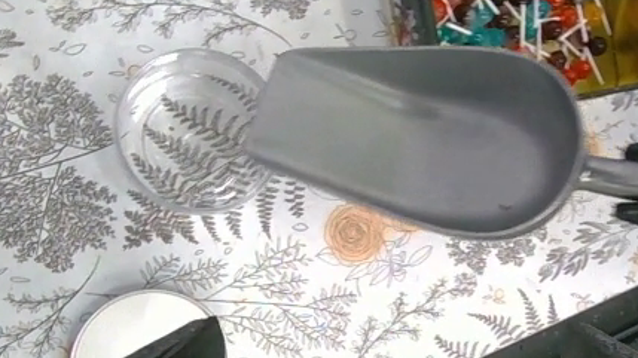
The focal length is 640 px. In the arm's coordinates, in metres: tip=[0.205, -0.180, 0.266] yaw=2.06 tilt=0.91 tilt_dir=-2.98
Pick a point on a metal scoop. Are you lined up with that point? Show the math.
Metal scoop: at (433, 132)
Where the gripper would land if lowered vertically: (226, 272)
Error right in the picture ~ 0.069 m
Error up in the picture ~ 0.068 m
Picture right, in the arm's axes = (cos(yaw), sin(yaw)) = (cos(2.06), sin(2.06)) = (-0.470, 0.883)
Picture up, in the arm's axes = (-sin(yaw), cos(yaw)) = (-0.883, -0.470)
Move = error right * picture right + error up * picture up = 0.069 * (-0.470, 0.883) + 0.068 * (-0.883, -0.470) = (-0.092, 0.029) m
Target = tip + move = (0.205, -0.180) + (-0.092, 0.029) = (0.113, -0.151) m
Distance to move = sqrt((-0.092)**2 + 0.029**2) = 0.096 m
Lined up (within 0.02 m)? 0.096 >= 0.02, so no
